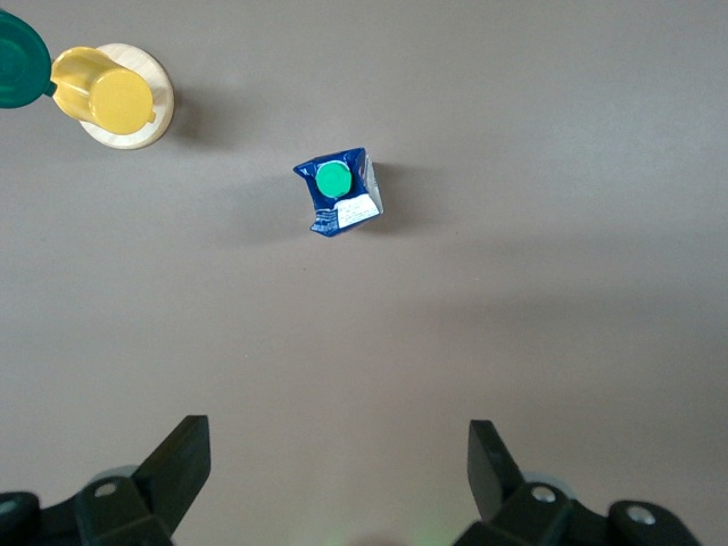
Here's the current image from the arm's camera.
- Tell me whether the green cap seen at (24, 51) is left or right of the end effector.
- Left
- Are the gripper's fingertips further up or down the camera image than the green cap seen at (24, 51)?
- Down
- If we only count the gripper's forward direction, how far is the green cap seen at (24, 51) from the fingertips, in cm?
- 20.8 cm
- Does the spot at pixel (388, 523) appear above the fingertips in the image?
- No
